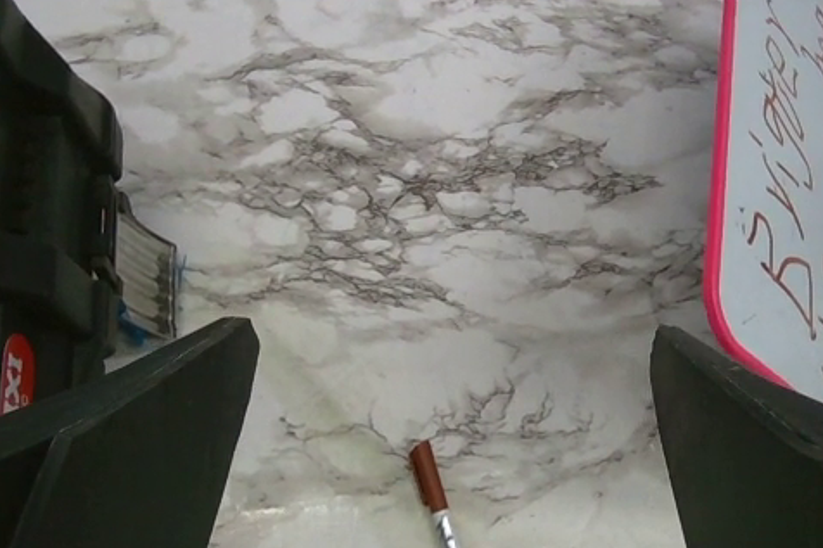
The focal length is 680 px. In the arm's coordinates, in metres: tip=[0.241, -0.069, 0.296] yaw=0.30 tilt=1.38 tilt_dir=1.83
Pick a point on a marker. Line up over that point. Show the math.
Marker: pixel (431, 491)
Going straight down, the gripper lands at: (374, 521)
Gap right in the image ≈ 0.031 m
Gap up in the image ≈ 0.016 m
Image right, in the arm's axes = (cos(yaw), sin(yaw)) = (cos(0.30), sin(0.30)) = (0.955, 0.296)
Image up, in the arm's axes = (-sin(yaw), cos(yaw)) = (-0.296, 0.955)
Move = gap right × image right + gap up × image up = 0.031 × (0.955, 0.296) + 0.016 × (-0.296, 0.955) = (0.025, 0.024) m
New position = tip + move = (0.241, -0.069) + (0.025, 0.024) = (0.266, -0.045) m
Distance to move = √(0.025² + 0.024²) = 0.035 m
Already lined up (within 0.02 m)? 0.035 ≥ 0.02, so no
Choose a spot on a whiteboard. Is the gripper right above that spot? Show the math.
Whiteboard: pixel (820, 293)
Going straight down, the gripper lands at: (374, 521)
Gap right in the image ≈ 0.227 m
Gap up in the image ≈ 0.104 m
Image right, in the arm's axes = (cos(yaw), sin(yaw)) = (cos(0.30), sin(0.30)) = (0.955, 0.296)
Image up, in the arm's axes = (-sin(yaw), cos(yaw)) = (-0.296, 0.955)
Move = gap right × image right + gap up × image up = 0.227 × (0.955, 0.296) + 0.104 × (-0.296, 0.955) = (0.186, 0.167) m
New position = tip + move = (0.241, -0.069) + (0.186, 0.167) = (0.427, 0.098) m
Distance to move = √(0.186² + 0.167²) = 0.250 m
Lined up (within 0.02 m)? 0.250 ≥ 0.02, so no
